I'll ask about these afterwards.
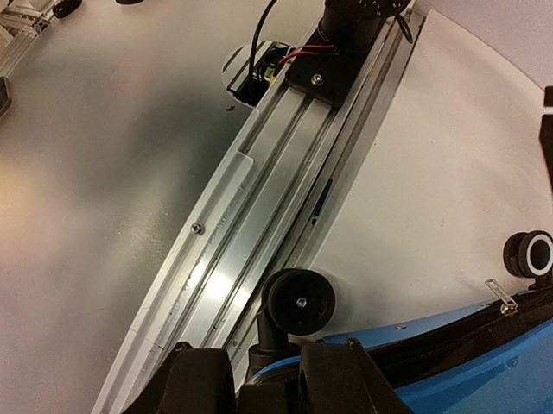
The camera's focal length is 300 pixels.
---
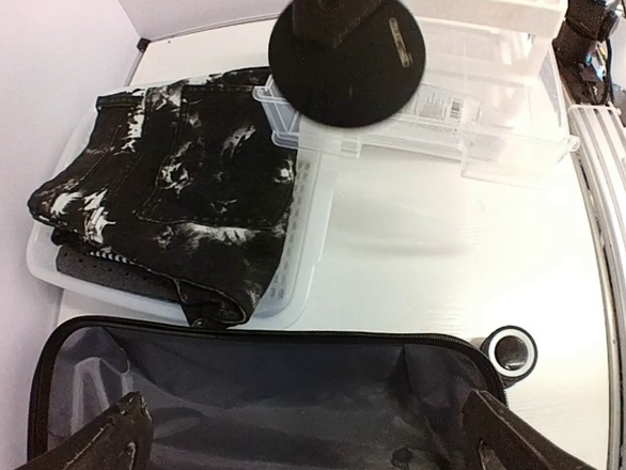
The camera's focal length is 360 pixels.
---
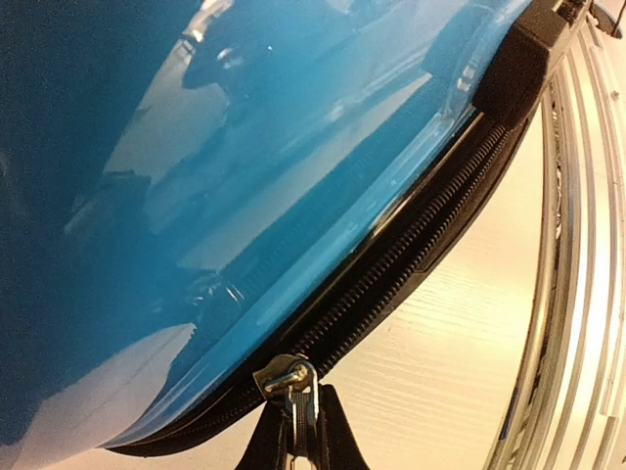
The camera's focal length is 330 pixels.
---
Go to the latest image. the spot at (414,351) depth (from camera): 20.2cm
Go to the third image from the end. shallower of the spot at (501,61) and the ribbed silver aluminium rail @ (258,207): the ribbed silver aluminium rail @ (258,207)
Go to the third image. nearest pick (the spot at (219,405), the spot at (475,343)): the spot at (219,405)
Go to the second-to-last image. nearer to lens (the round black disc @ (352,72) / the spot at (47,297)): the round black disc @ (352,72)
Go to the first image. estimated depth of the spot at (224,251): 27.5cm
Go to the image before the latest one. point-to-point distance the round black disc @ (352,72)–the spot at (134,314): 29.7cm
